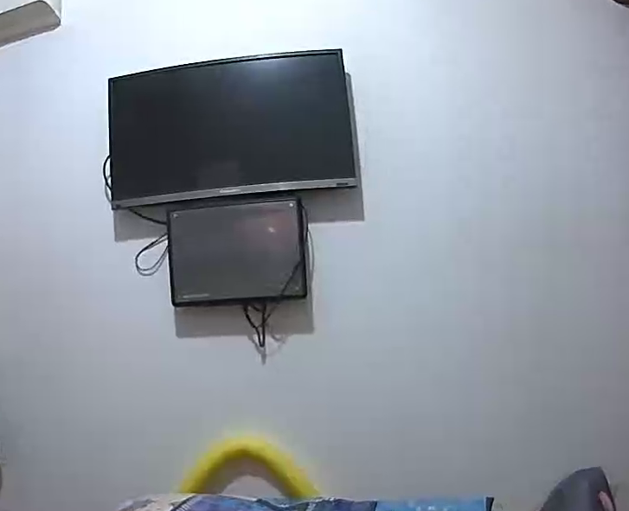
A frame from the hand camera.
* **distance camera to point (375, 143):** 1.61 m
* **camera-to-point (131, 68) distance:** 1.63 m
* **estimated depth of point (35, 424):** 1.55 m
* **point (309, 356) depth:** 1.56 m
* **Euclidean distance point (324, 231) to point (593, 450):** 1.14 m
* **point (154, 166) camera depth:** 1.54 m
